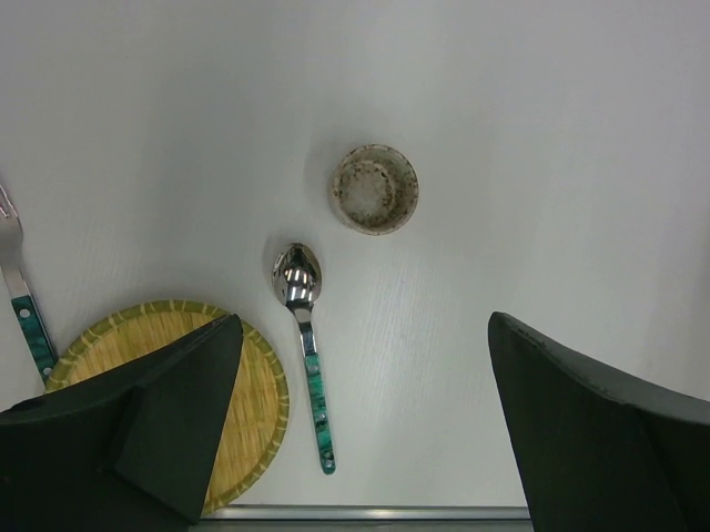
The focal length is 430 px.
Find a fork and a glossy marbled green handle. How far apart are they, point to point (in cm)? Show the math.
Fork: at (26, 309), depth ≈ 31.2 cm
Glossy marbled green handle: at (42, 351), depth ≈ 31.8 cm
Offset in the image plane ≈ 3.3 cm
Depth offset = 31.8 - 31.2 = 0.6 cm
Distance = √(offset in the image plane² + depth offset²) = √(3.3² + 0.6²) = 3.4 cm
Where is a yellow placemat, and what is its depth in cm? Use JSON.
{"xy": [131, 333], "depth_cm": 32.7}
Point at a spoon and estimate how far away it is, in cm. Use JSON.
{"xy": [296, 270], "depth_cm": 35.0}
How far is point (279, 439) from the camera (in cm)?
35.9
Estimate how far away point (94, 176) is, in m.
0.325
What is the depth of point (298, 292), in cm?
35.7
